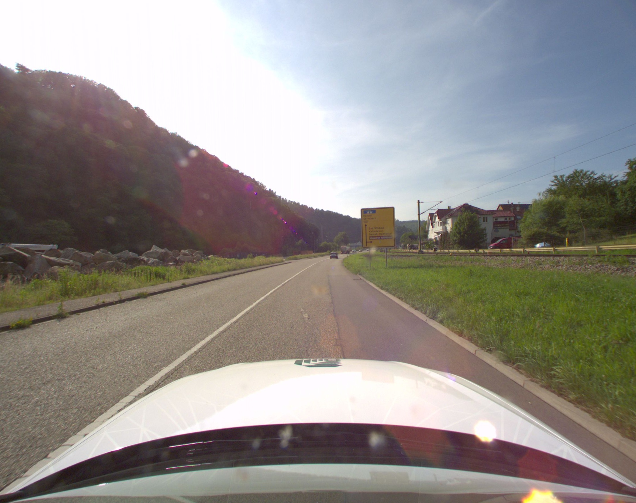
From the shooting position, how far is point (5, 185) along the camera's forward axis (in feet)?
228

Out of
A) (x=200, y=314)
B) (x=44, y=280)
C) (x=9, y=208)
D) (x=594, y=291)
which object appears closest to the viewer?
(x=594, y=291)

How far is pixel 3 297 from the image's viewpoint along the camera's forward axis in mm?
7824

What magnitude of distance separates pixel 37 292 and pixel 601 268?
19709mm

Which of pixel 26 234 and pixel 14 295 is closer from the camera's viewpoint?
pixel 14 295

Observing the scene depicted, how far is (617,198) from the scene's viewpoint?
43139mm

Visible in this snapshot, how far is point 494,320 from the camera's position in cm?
484

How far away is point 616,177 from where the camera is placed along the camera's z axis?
149 feet

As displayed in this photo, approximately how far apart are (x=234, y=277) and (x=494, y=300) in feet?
50.5

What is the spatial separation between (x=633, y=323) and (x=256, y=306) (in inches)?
292

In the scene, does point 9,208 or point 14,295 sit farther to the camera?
point 9,208

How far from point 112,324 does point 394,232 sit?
18.5 m

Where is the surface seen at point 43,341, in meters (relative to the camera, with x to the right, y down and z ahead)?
(-4.92, 1.58, 4.96)

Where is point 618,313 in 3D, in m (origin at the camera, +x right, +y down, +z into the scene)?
(4.11, 0.83, 3.93)

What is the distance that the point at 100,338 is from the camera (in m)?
5.13

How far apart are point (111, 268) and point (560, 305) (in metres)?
16.6

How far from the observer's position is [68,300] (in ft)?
28.7

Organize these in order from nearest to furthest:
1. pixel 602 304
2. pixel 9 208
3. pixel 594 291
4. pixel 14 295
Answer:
pixel 602 304
pixel 594 291
pixel 14 295
pixel 9 208

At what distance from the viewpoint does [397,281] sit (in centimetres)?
1179

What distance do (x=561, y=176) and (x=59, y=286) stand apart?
218 feet

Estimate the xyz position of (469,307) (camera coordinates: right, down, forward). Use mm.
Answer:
(3301, 1203, 6215)

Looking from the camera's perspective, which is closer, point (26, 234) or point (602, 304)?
point (602, 304)

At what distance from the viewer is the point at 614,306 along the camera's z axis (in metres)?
4.65
